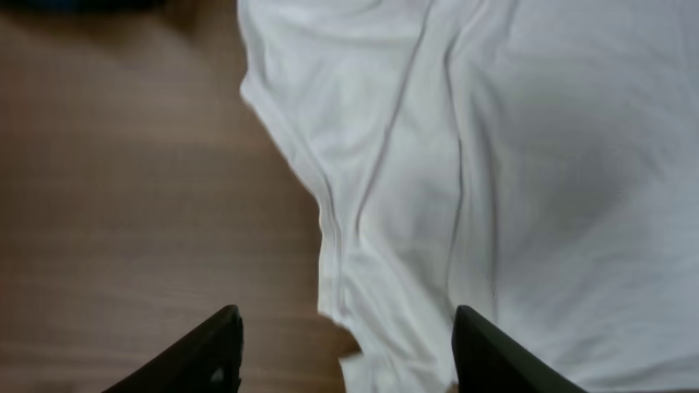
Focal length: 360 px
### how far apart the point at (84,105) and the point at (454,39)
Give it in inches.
Somewhere around 11.2 inches.

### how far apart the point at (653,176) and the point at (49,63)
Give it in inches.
Somewhere around 19.0 inches.

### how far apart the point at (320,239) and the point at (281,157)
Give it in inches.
Somewhere around 3.0 inches.

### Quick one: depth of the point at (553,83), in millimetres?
273 millimetres from the camera.

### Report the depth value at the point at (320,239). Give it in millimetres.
About 298 millimetres from the camera.

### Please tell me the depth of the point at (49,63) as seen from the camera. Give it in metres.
Close to 0.259 metres.

